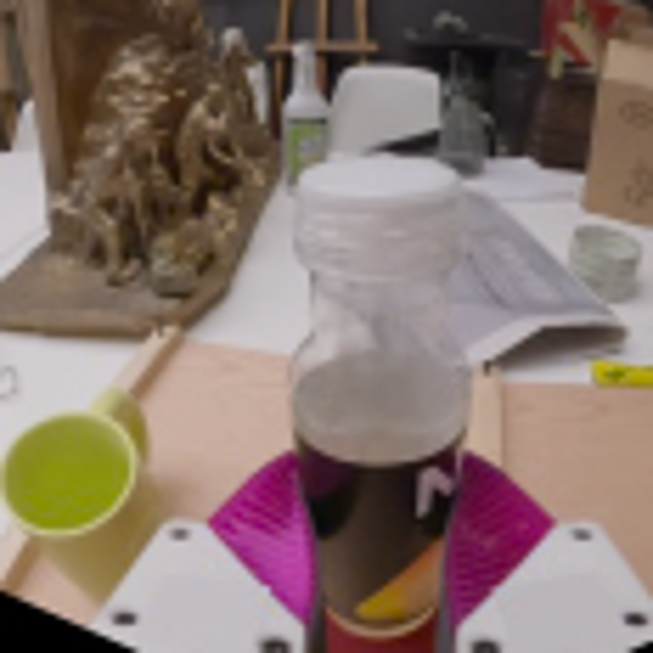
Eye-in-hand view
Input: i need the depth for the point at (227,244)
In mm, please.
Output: 524 millimetres
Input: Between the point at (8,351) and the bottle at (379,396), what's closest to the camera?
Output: The bottle at (379,396)
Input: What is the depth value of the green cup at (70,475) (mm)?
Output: 247 millimetres
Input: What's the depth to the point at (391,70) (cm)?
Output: 151.2 centimetres
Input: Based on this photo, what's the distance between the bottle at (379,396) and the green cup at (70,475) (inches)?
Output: 9.1 inches
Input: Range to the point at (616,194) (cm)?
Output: 63.3 centimetres
